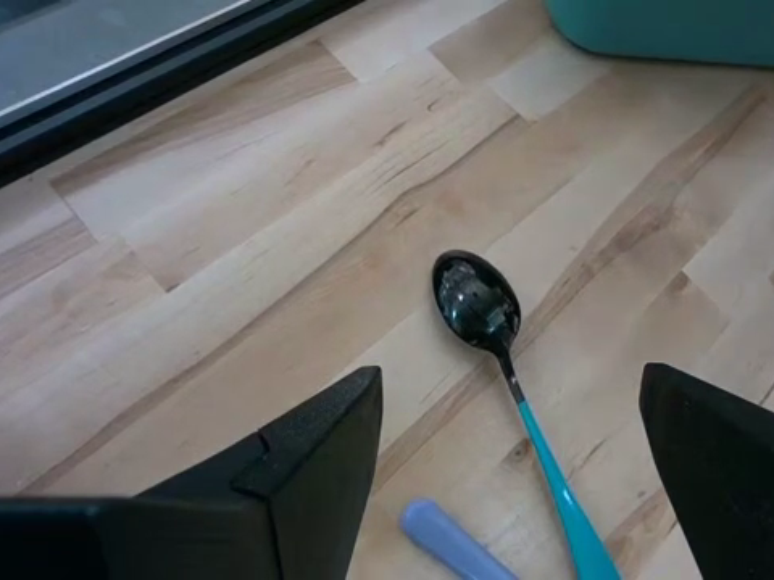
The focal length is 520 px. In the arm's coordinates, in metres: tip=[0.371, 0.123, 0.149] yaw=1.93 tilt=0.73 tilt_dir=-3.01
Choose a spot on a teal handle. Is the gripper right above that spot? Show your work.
Teal handle: pixel (555, 480)
Going straight down, the gripper lands at: (424, 447)
Error right in the picture ~ 0.066 m
Error up in the picture ~ -0.016 m
Picture right, in the arm's axes = (cos(yaw), sin(yaw)) = (cos(1.93), sin(1.93)) = (-0.352, 0.936)
Picture up, in the arm's axes = (-sin(yaw), cos(yaw)) = (-0.936, -0.352)
Move = error right * picture right + error up * picture up = 0.066 * (-0.352, 0.936) + (-0.016) * (-0.936, -0.352) = (-0.008, 0.067) m
Goal = tip + move = (0.371, 0.123) + (-0.008, 0.067) = (0.363, 0.190) m
Length of the move = sqrt((-0.008)**2 + 0.067**2) = 0.067 m
Lined up (within 0.02 m)? 0.067 >= 0.02, so no
